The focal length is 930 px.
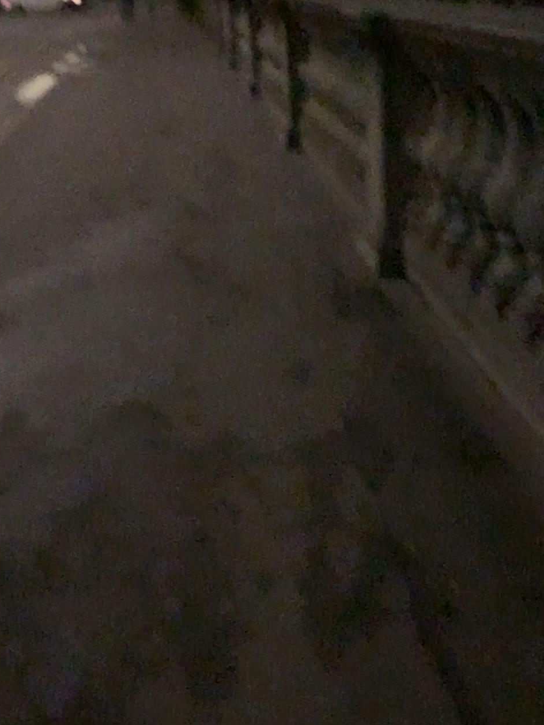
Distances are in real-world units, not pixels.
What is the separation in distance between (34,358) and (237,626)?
1.72 metres

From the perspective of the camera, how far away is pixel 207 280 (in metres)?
4.01

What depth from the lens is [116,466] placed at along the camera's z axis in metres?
2.56

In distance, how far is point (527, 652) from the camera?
1775 mm

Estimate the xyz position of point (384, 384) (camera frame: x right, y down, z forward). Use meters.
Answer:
(0.35, 0.07, 2.89)

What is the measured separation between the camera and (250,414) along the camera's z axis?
2.78 meters

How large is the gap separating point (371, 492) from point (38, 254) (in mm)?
2788

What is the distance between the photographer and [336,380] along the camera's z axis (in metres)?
2.96

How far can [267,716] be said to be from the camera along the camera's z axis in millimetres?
1682

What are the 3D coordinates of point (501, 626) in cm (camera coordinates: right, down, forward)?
(45, 52, 185)

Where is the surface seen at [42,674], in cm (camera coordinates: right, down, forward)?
(-45, 61, 182)

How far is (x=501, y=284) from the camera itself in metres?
2.86

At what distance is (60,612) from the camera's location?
199 centimetres

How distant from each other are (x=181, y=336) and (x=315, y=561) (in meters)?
1.50

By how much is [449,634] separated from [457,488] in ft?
1.77

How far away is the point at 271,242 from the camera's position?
4.45 meters
